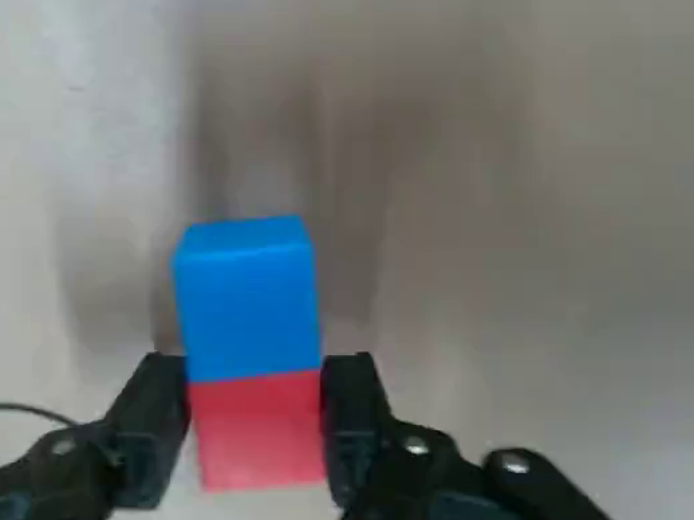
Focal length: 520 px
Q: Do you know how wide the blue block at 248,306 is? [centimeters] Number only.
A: 3.5
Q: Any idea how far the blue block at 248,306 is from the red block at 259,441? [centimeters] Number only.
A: 3.8
